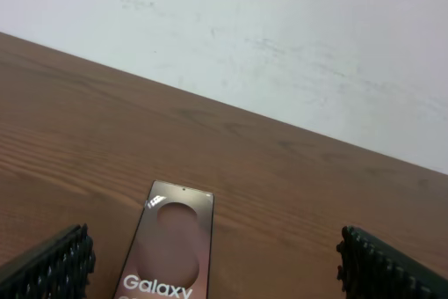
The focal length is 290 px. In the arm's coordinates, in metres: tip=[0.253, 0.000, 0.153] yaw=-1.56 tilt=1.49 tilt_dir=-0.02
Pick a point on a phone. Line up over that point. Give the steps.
Phone: pixel (169, 256)
Going straight down, the gripper lands: below the picture
Gap right in the picture: about 0.002 m
Gap up in the picture: about 0.112 m
Picture right, in the arm's axes = (cos(yaw), sin(yaw)) = (cos(-1.56), sin(-1.56)) = (0.011, -1.000)
Picture up, in the arm's axes = (-sin(yaw), cos(yaw)) = (1.000, 0.011)
Move = gap right * picture right + gap up * picture up = 0.002 * (0.011, -1.000) + 0.112 * (1.000, 0.011) = (0.112, -0.001) m
Goal = tip + move = (0.253, 0.000) + (0.112, -0.001) = (0.365, -0.001) m
Distance to move = sqrt(0.112^2 + (-0.001)^2) = 0.112 m
Lined up before moving (within 0.02 m)? 0.112 >= 0.02, so no
